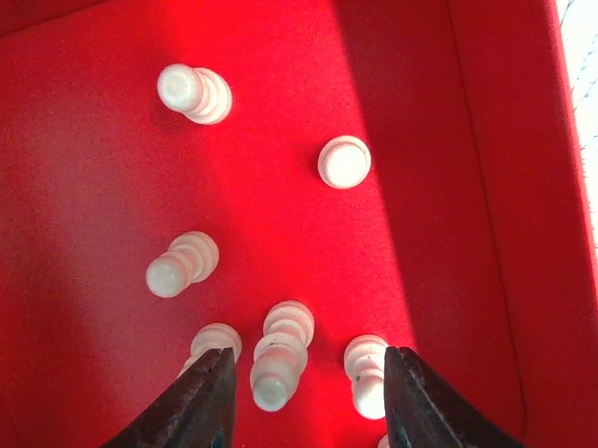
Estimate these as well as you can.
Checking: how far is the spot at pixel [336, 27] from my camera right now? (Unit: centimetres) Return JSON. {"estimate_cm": 12.0}
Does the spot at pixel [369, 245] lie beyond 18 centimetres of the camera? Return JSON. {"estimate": false}
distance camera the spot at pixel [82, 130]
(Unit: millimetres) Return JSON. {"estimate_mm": 132}
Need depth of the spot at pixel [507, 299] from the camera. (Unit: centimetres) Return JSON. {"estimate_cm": 12.8}
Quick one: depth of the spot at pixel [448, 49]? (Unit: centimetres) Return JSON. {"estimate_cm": 11.8}
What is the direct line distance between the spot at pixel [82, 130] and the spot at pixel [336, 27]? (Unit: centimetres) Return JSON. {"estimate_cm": 8.6}
